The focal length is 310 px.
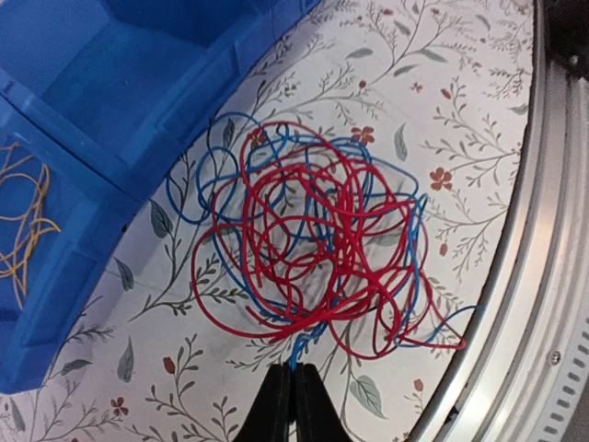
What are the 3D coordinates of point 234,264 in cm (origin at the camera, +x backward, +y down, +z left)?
(-19.0, 2.9, 3.5)

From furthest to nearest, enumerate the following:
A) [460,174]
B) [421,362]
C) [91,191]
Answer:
[460,174] > [421,362] > [91,191]

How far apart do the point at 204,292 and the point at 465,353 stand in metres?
0.171

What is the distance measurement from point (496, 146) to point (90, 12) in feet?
1.356

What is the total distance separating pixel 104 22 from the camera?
263 millimetres

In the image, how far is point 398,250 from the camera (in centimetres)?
18.8

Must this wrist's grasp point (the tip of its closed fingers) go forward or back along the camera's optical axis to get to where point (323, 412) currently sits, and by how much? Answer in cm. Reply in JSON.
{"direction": "back", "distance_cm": 2.9}

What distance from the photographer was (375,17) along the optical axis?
0.249 meters

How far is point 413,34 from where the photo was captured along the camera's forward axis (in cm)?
24.2

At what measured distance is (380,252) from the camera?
188mm

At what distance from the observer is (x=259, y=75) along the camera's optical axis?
23.2 cm

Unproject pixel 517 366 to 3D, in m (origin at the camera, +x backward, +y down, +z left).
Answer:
(-0.159, 0.102, -0.154)

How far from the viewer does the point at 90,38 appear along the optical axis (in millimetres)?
261

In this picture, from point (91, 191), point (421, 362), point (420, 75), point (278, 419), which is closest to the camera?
point (278, 419)

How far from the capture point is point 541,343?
0.529ft

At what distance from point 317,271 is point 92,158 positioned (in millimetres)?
142

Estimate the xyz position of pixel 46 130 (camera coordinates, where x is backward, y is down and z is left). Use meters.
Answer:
(-0.113, -0.041, 0.116)

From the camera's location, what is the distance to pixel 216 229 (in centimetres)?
19.7

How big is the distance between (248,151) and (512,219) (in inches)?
7.76

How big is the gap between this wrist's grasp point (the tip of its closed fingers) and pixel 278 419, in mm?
32

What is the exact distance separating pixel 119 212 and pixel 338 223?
0.432ft

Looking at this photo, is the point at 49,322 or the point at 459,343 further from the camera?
the point at 459,343

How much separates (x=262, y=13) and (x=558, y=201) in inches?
10.41

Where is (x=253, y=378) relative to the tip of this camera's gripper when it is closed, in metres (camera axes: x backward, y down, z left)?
(-0.077, 0.044, 0.023)

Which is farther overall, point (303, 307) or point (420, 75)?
point (420, 75)

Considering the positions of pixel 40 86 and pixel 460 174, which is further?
pixel 40 86

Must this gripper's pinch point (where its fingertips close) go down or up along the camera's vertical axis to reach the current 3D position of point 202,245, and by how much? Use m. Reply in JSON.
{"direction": "up", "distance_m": 0.034}
